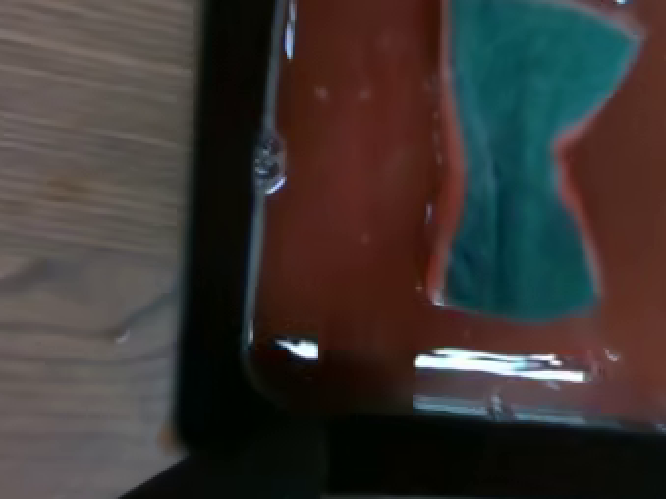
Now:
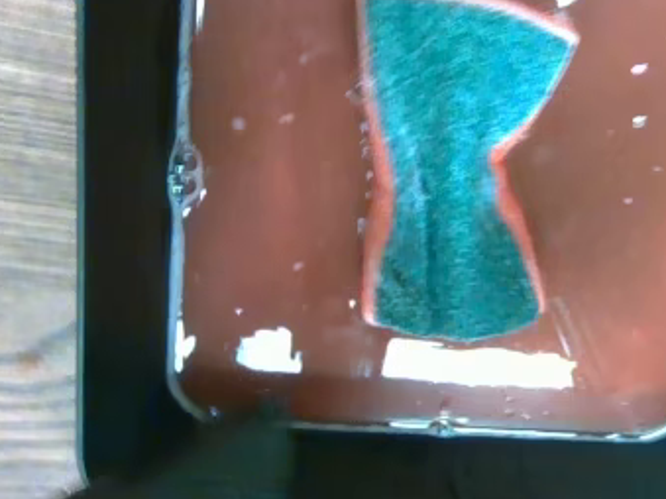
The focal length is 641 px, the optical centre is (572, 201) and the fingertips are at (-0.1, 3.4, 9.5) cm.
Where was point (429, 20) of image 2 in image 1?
[507, 14]
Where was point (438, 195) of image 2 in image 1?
[510, 180]
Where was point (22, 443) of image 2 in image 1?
[101, 415]
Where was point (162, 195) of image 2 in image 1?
[247, 178]
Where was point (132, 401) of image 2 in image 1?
[214, 375]
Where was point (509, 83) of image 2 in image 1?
[578, 76]
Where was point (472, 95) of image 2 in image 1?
[546, 86]
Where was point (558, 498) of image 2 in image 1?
[604, 484]
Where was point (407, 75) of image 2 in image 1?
[483, 66]
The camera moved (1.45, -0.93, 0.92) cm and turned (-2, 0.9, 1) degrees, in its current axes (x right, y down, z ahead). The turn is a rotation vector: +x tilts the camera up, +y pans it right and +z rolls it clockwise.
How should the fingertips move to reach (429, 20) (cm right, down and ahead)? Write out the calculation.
Match in image 1: (507, 14)
Lens distortion: small
Corrected for the turn = (507, 14) rotated by (2, -0.9, -1) degrees = (493, -10)
Shift in x = 493 - 429 = 64 px
Pixels from centre = 493 - 572 = -79 px
Depth = (focal length · move right - pixels from centre · move ahead) / shift = (641 · 1.45 - (-79) · 0.92) / 64 = (929.45 - (-72.68)) / 64 = 1002.13 / 64 = 15.7 cm
Right of the camera = (x - centre x) · depth / focal length = (429 - 572) · 15.7 / 641 = -3.5 cm
Down from the camera = (y - centre y) · depth / focal length = (20 - 201) · 15.7 / 641 = -4.4 cm
From the fingertips = (right, down, depth) - fingertips = (-3.5, -4.4, 15.7) - (-0.1, 3.4, 9.5) = (-3.4, -7.8, 6.2) cm
If I closed now, would that point be between the fingertips? no
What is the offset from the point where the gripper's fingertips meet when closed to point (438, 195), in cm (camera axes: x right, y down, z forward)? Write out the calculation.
Match in image 1: (510, 180)
Lens distortion: small
Corrected for the turn = (510, 180) rotated by (2, -0.9, -1) degrees = (499, 159)
Shift in x = 499 - 438 = 61 px
Pixels from centre = 499 - 572 = -73 px
Depth = (focal length · move right - pixels from centre · move ahead) / shift = (641 · 1.45 - (-73) · 0.92) / 61 = (929.45 - (-67.16)) / 61 = 996.61 / 61 = 16.3 cm
Right of the camera = (x - centre x) · depth / focal length = (438 - 572) · 16.3 / 641 = -3.4 cm
Down from the camera = (y - centre y) · depth / focal length = (195 - 201) · 16.3 / 641 = -0.2 cm
From the fingertips = (right, down, depth) - fingertips = (-3.4, -0.2, 16.3) - (-0.1, 3.4, 9.5) = (-3.3, -3.6, 6.8) cm
If I closed now, would that point be between the fingertips? no
